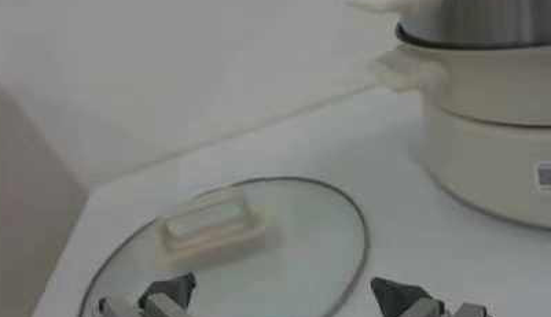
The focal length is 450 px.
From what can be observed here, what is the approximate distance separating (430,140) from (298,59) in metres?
0.312

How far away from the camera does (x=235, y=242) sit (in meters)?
0.436

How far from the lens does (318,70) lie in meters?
0.684

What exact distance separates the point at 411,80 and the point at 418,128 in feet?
0.694

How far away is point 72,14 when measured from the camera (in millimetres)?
608

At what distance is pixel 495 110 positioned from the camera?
12.46 inches

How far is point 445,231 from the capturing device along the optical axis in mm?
374

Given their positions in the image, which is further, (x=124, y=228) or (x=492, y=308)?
(x=124, y=228)

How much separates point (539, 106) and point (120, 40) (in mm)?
529

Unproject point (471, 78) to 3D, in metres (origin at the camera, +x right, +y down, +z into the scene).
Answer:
(0.136, -0.055, 0.317)

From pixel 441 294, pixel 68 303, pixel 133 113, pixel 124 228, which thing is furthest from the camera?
pixel 133 113

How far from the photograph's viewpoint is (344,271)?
1.197 ft

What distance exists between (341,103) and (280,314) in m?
0.405

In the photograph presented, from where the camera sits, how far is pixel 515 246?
0.336m

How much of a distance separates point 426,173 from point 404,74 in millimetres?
138

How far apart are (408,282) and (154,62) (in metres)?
0.473

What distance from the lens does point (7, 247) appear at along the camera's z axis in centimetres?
72.8

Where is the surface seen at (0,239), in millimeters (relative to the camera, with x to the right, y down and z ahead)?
(-450, 132, 721)

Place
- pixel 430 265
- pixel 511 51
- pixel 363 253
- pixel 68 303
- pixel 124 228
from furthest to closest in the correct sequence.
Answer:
1. pixel 124 228
2. pixel 68 303
3. pixel 363 253
4. pixel 430 265
5. pixel 511 51

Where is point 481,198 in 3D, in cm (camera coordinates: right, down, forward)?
(16.5, 3.2, 36.3)

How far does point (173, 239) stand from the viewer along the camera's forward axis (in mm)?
415

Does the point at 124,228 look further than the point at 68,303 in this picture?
Yes
